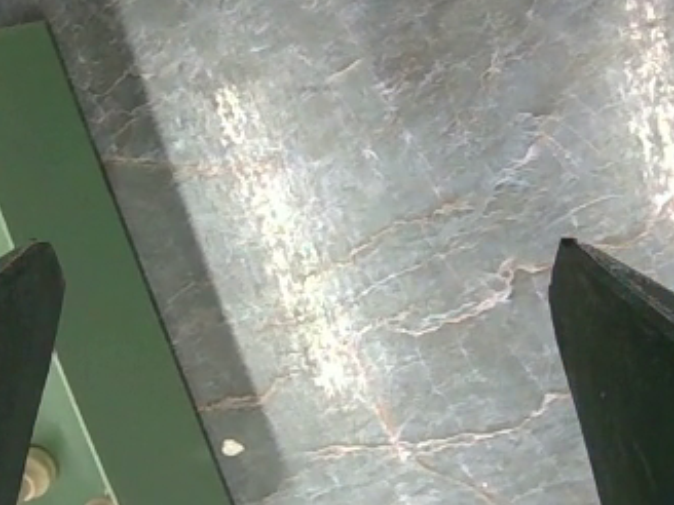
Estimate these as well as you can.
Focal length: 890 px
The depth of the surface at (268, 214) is 27.0 cm.
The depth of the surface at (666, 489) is 10.7 cm.
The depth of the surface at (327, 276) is 27.4 cm.
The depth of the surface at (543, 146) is 24.8 cm.
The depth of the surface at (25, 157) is 23.6 cm.
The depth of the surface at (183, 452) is 28.6 cm.
